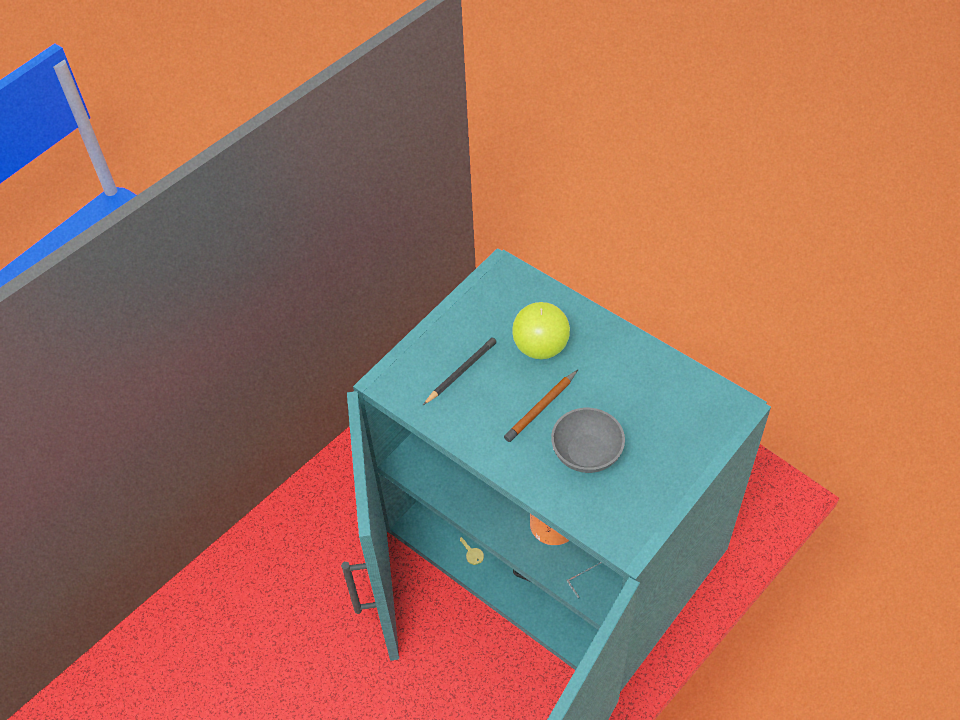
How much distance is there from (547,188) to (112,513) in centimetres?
174.4

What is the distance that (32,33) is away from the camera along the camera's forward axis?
365.9 centimetres

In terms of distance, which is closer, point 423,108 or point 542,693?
point 542,693

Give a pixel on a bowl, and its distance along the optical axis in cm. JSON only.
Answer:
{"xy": [587, 439], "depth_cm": 143.1}

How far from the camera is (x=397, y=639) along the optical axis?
1695 millimetres

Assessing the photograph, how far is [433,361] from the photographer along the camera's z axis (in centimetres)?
151.5

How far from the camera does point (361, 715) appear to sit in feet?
5.363

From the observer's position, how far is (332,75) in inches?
63.08

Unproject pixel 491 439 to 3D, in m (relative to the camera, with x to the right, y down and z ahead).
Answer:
(0.014, 0.099, 1.441)

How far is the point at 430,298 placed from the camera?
2.150m

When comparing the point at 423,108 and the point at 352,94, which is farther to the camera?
the point at 423,108

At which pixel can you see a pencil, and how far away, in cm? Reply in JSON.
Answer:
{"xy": [461, 369], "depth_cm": 149.4}

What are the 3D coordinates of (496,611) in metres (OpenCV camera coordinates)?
(0.025, 0.375, 1.719)

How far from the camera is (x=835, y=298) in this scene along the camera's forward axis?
9.576ft

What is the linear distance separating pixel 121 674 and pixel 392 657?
0.398 metres

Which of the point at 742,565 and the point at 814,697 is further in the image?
the point at 814,697

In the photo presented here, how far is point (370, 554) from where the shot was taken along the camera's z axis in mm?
1407

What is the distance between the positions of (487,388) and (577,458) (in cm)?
15.6

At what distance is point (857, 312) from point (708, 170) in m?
0.600
